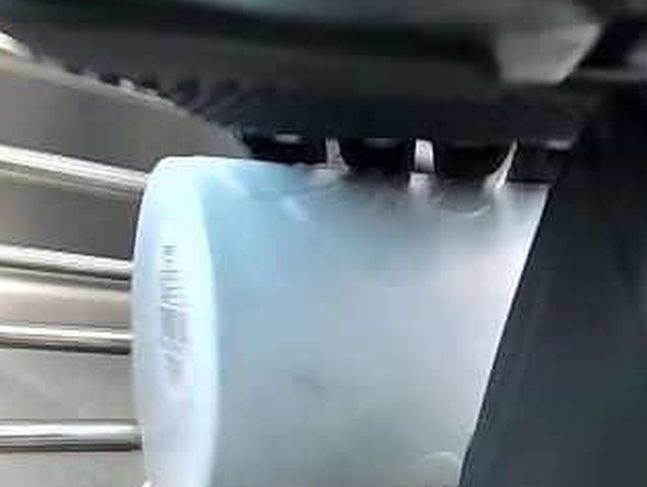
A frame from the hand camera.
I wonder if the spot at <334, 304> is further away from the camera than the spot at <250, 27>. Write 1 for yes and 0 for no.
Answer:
1
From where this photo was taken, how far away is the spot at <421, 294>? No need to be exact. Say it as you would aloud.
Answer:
nine centimetres
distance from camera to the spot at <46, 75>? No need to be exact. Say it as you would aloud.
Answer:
twenty-nine centimetres
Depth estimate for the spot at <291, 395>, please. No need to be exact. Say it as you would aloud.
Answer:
nine centimetres
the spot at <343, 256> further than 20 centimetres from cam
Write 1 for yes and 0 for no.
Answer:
0
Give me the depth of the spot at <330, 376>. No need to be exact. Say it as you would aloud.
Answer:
nine centimetres
